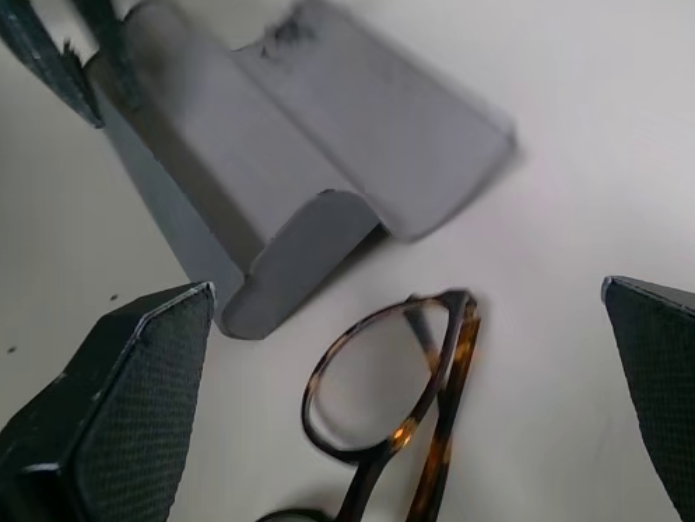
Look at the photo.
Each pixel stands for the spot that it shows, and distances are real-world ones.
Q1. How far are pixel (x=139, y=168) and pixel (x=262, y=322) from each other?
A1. 8.2 centimetres

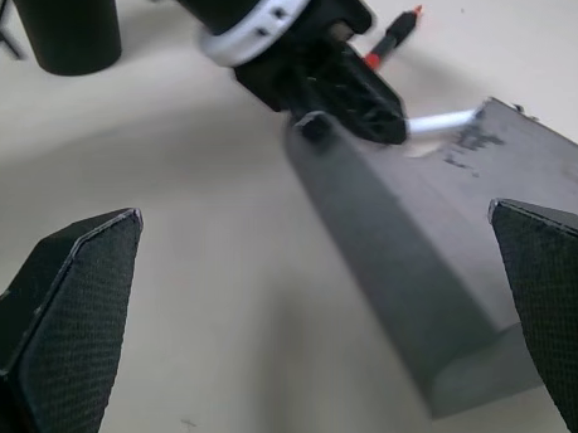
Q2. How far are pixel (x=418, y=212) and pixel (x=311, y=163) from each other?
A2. 6.4 centimetres

